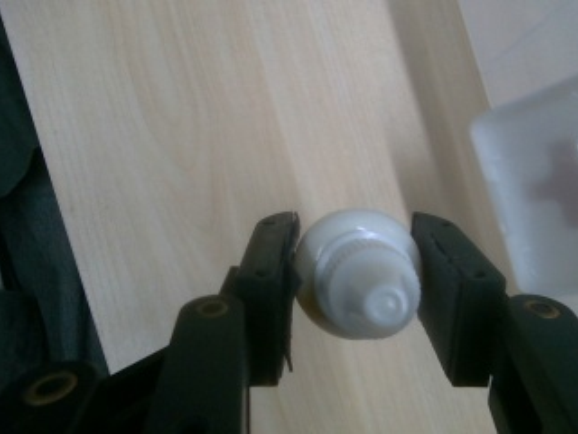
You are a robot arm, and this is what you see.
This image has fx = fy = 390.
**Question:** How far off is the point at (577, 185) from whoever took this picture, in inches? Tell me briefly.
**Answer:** About 4.8 inches from the camera.

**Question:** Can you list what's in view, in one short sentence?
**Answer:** A white bottle-like object with a ridged cap, black gripper fingers, a pale wood-look surface, a whitish plastic container and some dark fabric are in view.

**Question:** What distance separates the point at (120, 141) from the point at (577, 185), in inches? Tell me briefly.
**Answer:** I get 7.3 inches.

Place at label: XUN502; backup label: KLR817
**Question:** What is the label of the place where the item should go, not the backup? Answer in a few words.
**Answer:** XUN502

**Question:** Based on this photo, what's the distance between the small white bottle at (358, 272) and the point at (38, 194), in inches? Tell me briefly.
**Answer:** Estimated: 9.7 inches.

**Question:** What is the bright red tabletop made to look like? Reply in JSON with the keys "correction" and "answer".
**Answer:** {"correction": "The tabletop is not bright red; it is a pale beige.", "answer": "light wood grain"}

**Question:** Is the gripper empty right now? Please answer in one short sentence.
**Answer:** No, it is holding something between its fingers.

